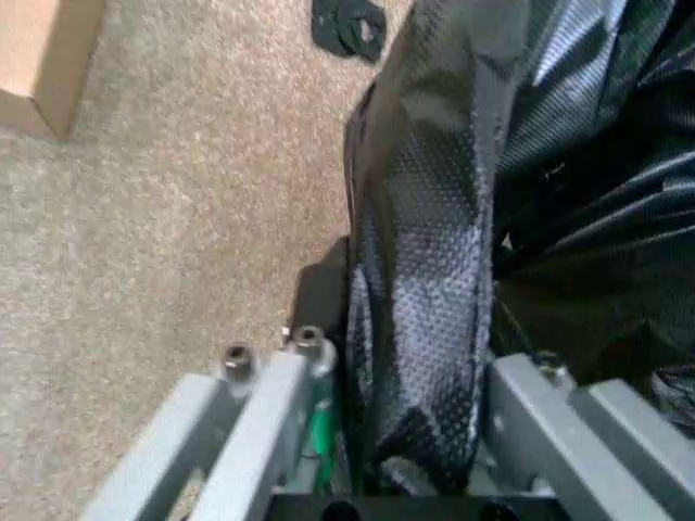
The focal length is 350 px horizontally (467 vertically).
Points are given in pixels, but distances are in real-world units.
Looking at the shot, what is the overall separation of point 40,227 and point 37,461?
0.13 metres

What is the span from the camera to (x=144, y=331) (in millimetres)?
277

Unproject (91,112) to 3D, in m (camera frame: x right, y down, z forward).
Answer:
(-0.207, -0.092, 0.281)

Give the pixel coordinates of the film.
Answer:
(428,327)

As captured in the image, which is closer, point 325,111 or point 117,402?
point 117,402

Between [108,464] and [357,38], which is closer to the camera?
[108,464]

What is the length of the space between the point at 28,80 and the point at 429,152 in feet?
0.87

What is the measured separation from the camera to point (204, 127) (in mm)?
316

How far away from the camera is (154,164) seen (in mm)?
296

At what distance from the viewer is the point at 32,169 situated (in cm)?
26.0

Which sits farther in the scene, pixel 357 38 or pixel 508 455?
pixel 357 38

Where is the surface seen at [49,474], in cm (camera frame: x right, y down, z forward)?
(-20.8, 11.1, 24.3)

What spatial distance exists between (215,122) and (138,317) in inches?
5.68

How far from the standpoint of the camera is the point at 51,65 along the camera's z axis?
234mm

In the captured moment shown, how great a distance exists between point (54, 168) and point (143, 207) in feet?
0.21

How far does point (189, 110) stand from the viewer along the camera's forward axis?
0.31 m

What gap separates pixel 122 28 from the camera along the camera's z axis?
0.977 feet

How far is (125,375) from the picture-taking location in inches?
10.56
